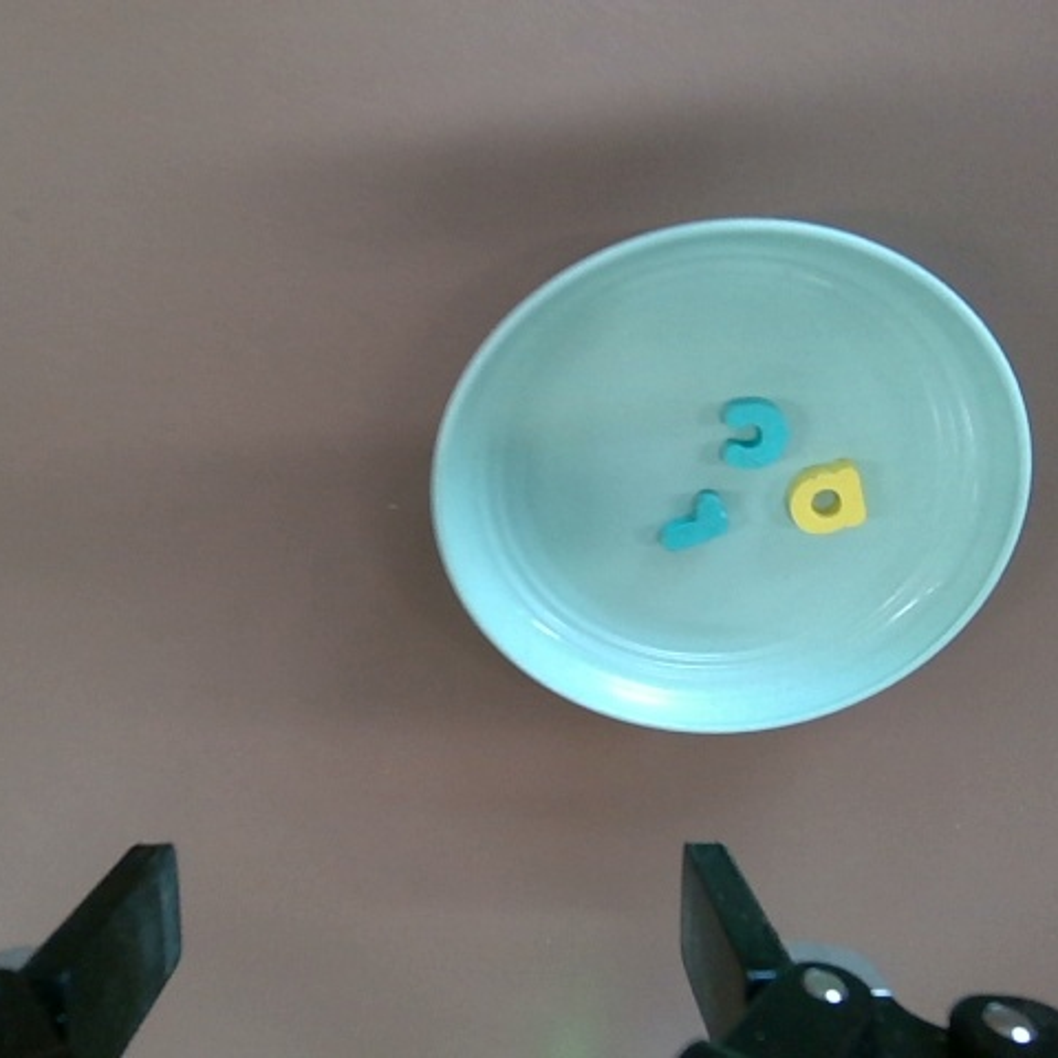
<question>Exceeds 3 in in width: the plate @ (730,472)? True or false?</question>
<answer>true</answer>
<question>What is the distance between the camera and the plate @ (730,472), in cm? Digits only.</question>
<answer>30.6</answer>
